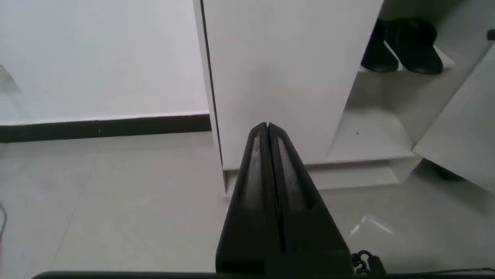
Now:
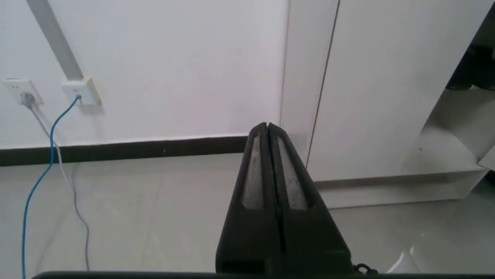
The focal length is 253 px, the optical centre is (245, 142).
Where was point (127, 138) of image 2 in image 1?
[52, 119]
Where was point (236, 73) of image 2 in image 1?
[154, 48]
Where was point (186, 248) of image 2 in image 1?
[103, 234]
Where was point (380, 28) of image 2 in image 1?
out of view
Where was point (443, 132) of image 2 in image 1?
[388, 114]
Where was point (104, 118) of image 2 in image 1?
[21, 98]
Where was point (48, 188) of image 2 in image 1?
out of view
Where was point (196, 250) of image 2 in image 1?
[112, 236]
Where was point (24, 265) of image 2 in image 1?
out of view
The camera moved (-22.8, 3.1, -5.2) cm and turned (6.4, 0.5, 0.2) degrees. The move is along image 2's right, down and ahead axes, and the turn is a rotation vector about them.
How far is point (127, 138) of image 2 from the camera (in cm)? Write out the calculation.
Same point in image 1: (52, 119)
Lens distortion: small
With the camera's turn undone = (52, 119) rotated by (-6.4, -0.5, -0.2) degrees = (49, 148)
Shift in x = 49 - 127 = -78 px
Pixels from centre = 49 - 245 = -196 px
Depth = (focal length × move right - pixels from centre × move ahead) / shift = (253 × (-22.8) - (-196) × (-5.2)) / (-78) = (-5768.4 - 1019.2) / (-78) = -6787.6 / (-78) = 87.0 cm
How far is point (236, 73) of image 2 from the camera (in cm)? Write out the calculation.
Same point in image 1: (154, 48)
Lens distortion: small
With the camera's turn undone = (154, 48) rotated by (-6.4, -0.5, -0.2) degrees = (154, 79)
Shift in x = 154 - 236 = -82 px
Pixels from centre = 154 - 245 = -91 px
Depth = (focal length × move right - pixels from centre × move ahead) / shift = (253 × (-22.8) - (-91) × (-5.2)) / (-82) = (-5768.4 - 473.2) / (-82) = -6241.6 / (-82) = 76.1 cm
